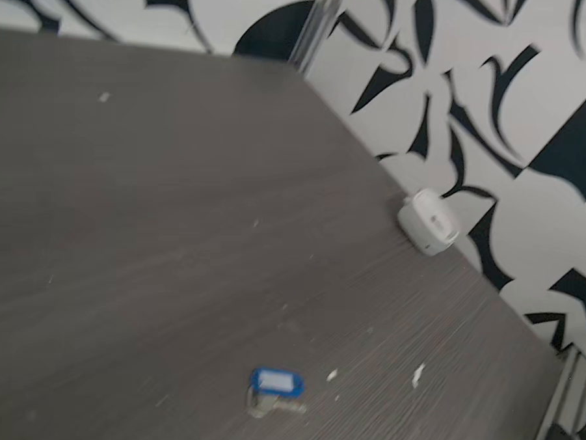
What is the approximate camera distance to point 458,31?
70.7 cm

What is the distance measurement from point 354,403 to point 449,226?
34.5 centimetres

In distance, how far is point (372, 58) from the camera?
2.728ft

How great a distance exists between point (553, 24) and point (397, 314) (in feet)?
1.553

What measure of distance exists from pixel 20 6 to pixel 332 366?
52.8cm

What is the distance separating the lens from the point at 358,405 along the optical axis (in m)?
0.410

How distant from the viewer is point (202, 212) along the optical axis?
50.7 cm

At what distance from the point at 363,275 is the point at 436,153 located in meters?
0.336

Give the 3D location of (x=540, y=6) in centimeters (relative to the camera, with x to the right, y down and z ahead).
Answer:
(37.5, -30.6, 61.0)

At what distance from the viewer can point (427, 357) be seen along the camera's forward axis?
0.492m

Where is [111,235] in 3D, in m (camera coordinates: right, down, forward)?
(-0.152, 0.015, 0.439)

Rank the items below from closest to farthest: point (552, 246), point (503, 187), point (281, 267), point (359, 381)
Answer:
point (359, 381), point (281, 267), point (552, 246), point (503, 187)

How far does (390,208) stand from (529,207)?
237 mm

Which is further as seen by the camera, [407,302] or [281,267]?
[407,302]

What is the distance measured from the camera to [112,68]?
0.619 m

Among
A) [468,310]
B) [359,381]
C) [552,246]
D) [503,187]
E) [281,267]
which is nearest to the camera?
[359,381]

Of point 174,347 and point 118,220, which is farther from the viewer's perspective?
point 118,220

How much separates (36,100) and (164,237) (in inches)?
7.36

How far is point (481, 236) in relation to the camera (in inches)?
28.91

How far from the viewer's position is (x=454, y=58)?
72.0 centimetres

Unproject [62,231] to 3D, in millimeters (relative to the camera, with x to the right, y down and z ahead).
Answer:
(-183, 11, 424)

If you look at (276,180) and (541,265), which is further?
(541,265)

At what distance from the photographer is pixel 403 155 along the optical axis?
819mm
